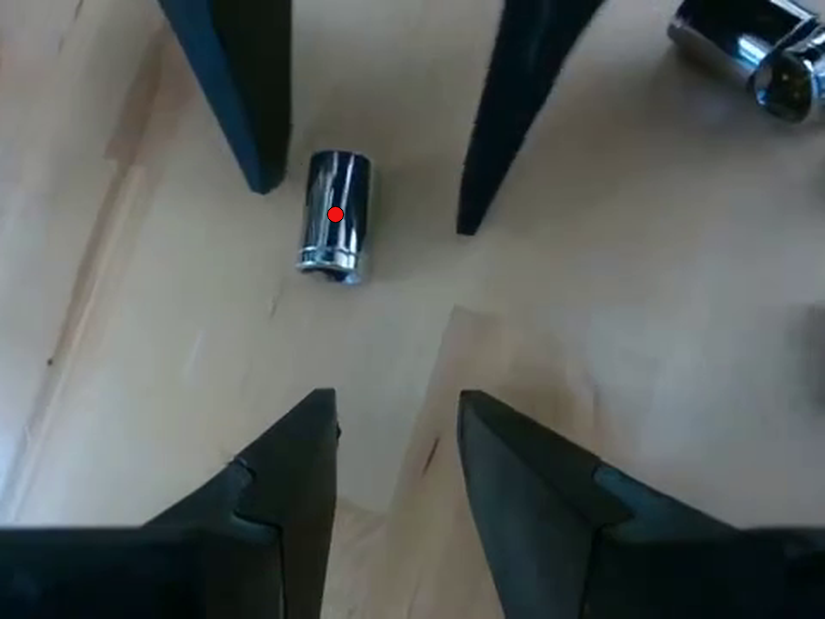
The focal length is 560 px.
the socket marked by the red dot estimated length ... 1.1 inches
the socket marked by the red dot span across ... 0.6 inches
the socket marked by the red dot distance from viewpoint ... 4.9 inches
